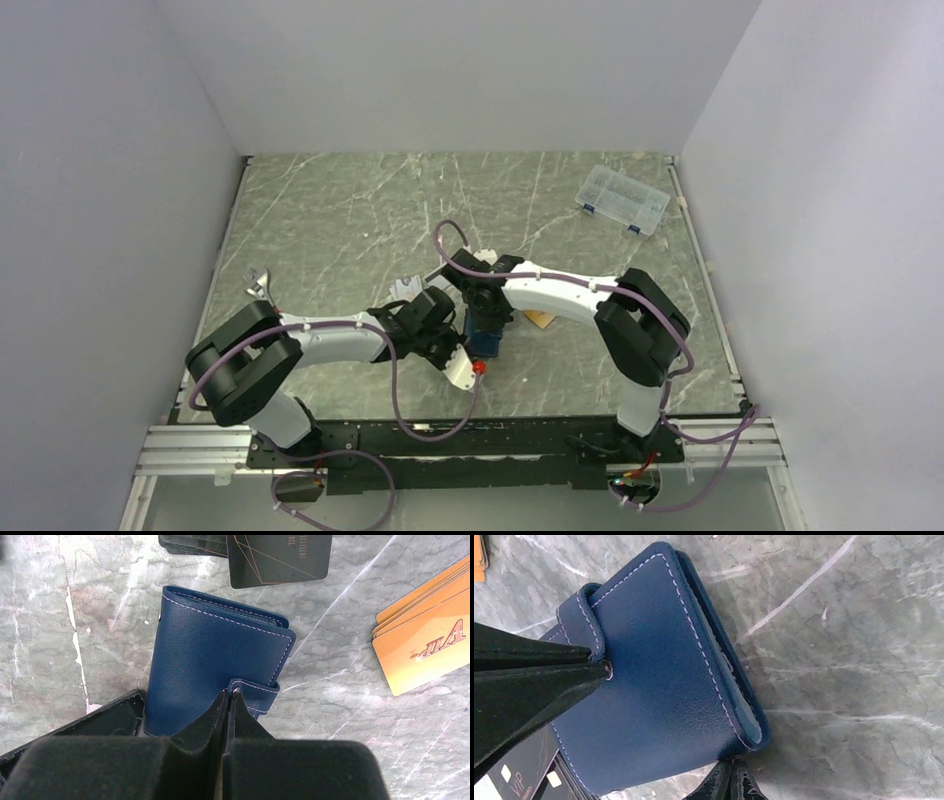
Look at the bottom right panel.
To be level with the navy card holder located at (659, 679), the gripper must still advance 1.9cm.
In the photo, the navy card holder located at (659, 679) is found to the left of the gripper.
